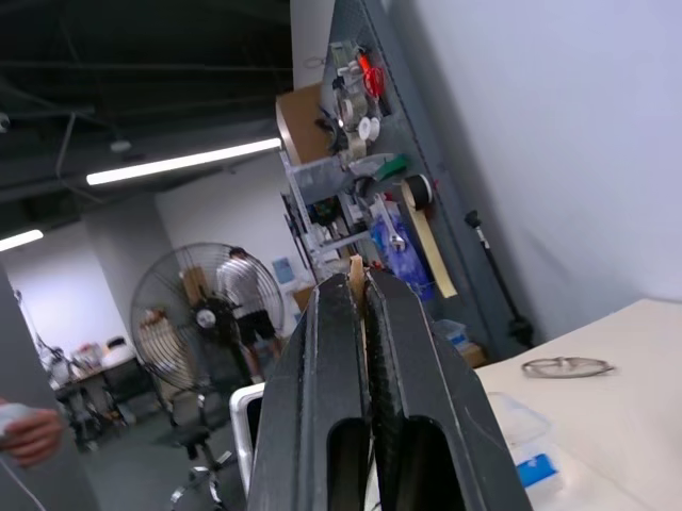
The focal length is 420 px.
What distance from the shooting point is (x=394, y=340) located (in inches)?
2.75

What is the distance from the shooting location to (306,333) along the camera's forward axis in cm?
7.4

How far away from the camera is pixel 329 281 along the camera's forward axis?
0.089 m

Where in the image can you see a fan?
(182, 310)

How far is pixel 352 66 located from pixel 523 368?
3.254 feet

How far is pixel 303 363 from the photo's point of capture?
68mm

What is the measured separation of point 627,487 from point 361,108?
1.185m

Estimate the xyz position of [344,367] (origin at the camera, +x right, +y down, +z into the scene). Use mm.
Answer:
(2, 18, 65)

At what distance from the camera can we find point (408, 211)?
1.380 metres

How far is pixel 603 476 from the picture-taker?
1.391 feet

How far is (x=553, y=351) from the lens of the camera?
77.8 cm

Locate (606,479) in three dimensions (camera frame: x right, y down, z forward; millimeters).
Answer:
(275, 230, 420)

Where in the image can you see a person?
[237, 300]

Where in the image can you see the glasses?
[565, 367]

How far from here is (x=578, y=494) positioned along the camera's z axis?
41.6cm

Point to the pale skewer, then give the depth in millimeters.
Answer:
(356, 278), 91 millimeters
